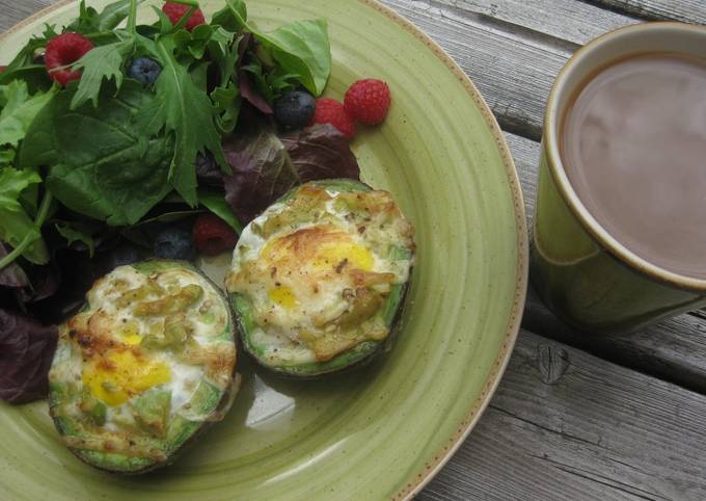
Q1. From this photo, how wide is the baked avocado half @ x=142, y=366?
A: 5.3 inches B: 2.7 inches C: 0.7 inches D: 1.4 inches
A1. B: 2.7 inches

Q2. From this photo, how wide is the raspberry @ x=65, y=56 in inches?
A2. 0.7 inches

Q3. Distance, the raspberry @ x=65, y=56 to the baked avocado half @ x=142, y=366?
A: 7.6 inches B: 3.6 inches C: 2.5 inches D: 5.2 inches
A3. D: 5.2 inches

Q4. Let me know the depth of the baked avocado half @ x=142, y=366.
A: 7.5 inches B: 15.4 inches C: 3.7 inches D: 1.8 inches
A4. B: 15.4 inches

